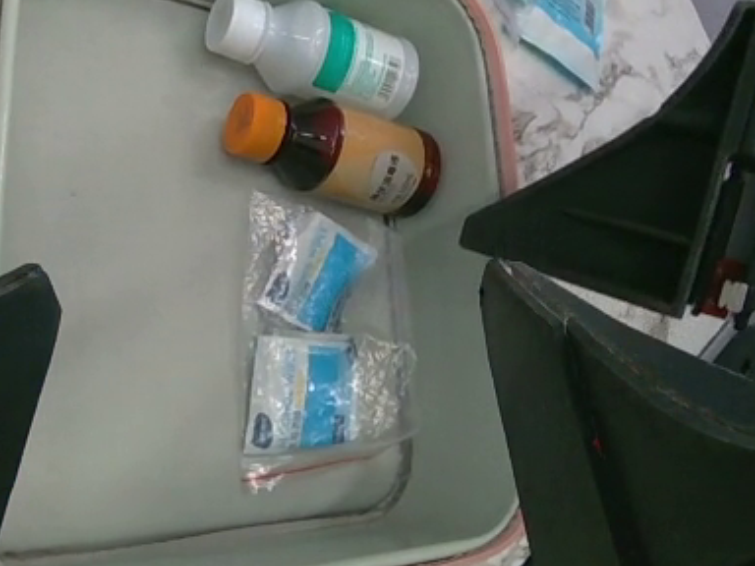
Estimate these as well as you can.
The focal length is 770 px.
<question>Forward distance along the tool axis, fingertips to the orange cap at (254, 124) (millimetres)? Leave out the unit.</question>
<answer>148</answer>
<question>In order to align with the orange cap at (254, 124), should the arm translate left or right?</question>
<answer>left</answer>
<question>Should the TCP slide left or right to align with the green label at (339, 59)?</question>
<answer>right</answer>
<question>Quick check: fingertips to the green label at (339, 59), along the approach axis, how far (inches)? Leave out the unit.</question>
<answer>7.4</answer>
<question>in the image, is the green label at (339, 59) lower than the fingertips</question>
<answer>no</answer>
